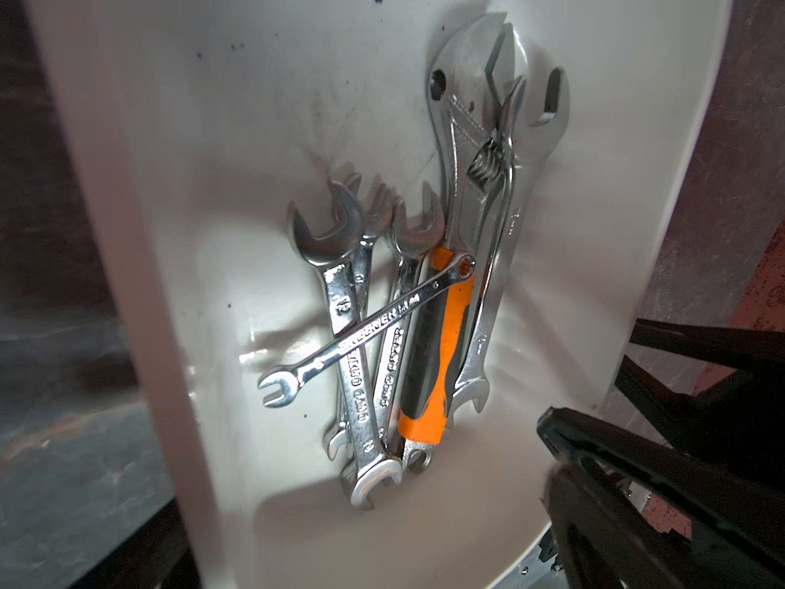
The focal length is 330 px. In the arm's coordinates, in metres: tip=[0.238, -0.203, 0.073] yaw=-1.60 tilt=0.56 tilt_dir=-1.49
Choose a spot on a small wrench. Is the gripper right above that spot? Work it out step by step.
Small wrench: at (365, 331)
Where the gripper would land: (322, 377)
Error right in the image ≈ 0.016 m
Error up in the image ≈ 0.019 m
Image right, in the arm's axes = (cos(yaw), sin(yaw)) = (cos(-1.60), sin(-1.60)) = (-0.029, -1.000)
Image up, in the arm's axes = (-sin(yaw), cos(yaw)) = (1.000, -0.029)
Move = error right × image right + error up × image up = 0.016 × (-0.029, -1.000) + 0.019 × (1.000, -0.029) = (0.019, -0.017) m
Target = tip + move = (0.238, -0.203) + (0.019, -0.017) = (0.257, -0.220) m
Length of the move = √(0.019² + (-0.017)²) = 0.025 m
Lined up (within 0.02 m)? 0.025 ≥ 0.02, so no
